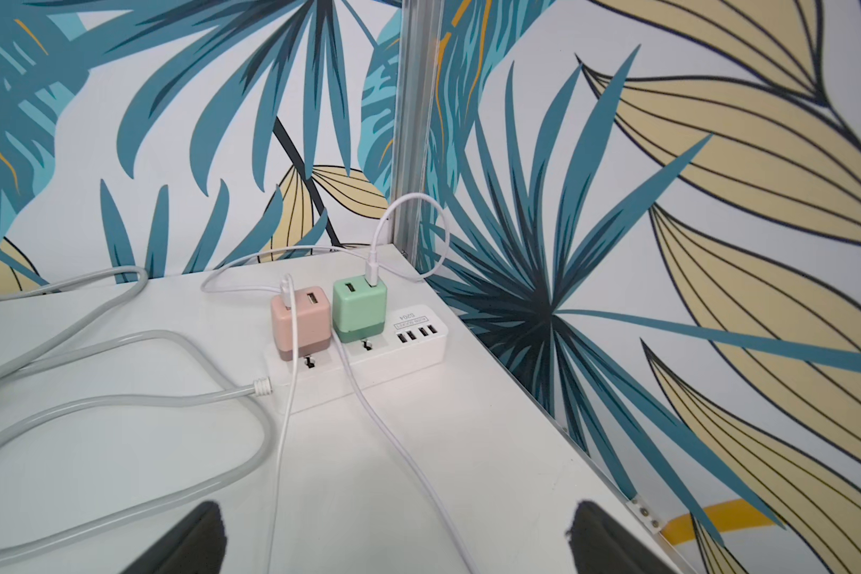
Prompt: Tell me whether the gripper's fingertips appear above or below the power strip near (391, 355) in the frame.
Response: below

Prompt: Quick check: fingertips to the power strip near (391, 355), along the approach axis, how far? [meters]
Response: 0.203 m

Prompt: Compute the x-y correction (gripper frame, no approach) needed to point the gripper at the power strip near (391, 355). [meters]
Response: left by 0.007 m / down by 0.080 m

